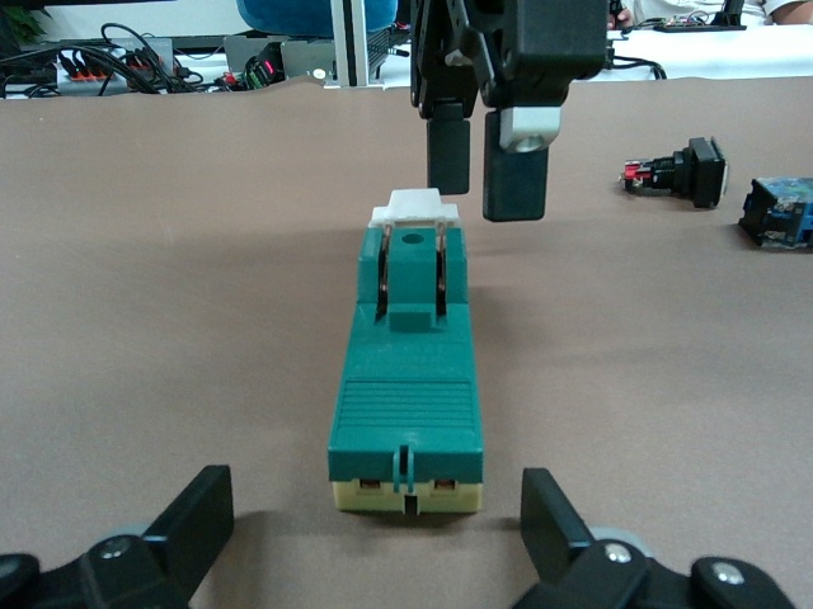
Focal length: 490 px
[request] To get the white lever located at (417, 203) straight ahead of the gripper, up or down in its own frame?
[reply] up
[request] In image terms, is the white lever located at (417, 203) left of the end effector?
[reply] no
